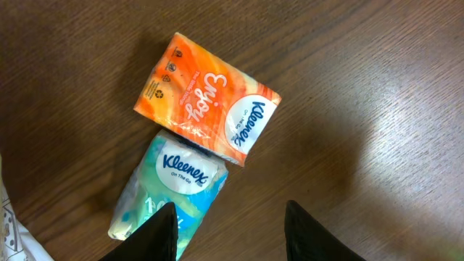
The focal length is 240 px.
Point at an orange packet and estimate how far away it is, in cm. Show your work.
Location: (200, 98)
Endpoints: (153, 69), (261, 131)
Size in pixels = √((261 - 153)² + (131 - 69)²) = 125 px
Real size ≈ 7.4 cm
Distance = focal length × real size / size in pixels = 240 × 7.4 / 125 = 14.2 cm
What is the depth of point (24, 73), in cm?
14.9
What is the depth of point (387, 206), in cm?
20.5
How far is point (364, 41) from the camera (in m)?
0.176
